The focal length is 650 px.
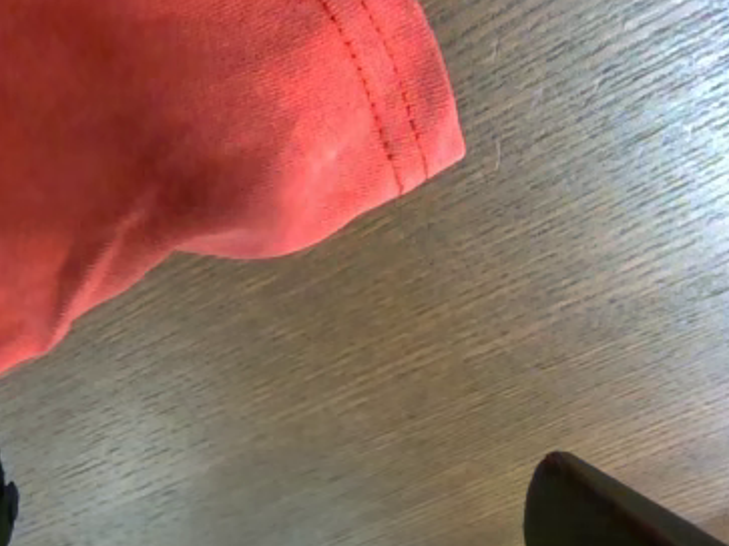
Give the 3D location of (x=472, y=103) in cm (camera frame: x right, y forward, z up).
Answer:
(2.2, 14.1, 3.6)

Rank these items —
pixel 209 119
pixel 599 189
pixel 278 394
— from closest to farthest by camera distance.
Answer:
pixel 209 119
pixel 599 189
pixel 278 394

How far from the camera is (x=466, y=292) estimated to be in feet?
0.549

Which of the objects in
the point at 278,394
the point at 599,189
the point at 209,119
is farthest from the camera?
the point at 278,394

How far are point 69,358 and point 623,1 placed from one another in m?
0.157

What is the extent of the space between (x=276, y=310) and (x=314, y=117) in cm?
5.9

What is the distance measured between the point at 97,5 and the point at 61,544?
0.184m

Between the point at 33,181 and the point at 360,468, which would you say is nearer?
the point at 33,181

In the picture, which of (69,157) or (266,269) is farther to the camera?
(266,269)

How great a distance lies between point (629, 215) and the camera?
0.158 meters

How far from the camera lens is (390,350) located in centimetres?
17.6

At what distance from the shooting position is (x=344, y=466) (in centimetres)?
20.0

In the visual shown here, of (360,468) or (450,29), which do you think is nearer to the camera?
(450,29)

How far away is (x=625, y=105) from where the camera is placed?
0.472 ft

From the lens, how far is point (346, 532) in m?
0.217

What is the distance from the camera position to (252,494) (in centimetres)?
20.5

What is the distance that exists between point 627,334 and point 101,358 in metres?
0.138

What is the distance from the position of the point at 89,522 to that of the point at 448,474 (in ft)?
0.389

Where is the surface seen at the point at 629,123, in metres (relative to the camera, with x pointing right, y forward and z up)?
(0.055, 0.146, 0.032)

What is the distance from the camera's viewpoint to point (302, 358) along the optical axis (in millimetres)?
176

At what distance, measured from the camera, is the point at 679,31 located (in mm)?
137

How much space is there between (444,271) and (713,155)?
0.205 feet

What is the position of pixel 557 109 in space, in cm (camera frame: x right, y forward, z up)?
(4.0, 14.3, 3.5)
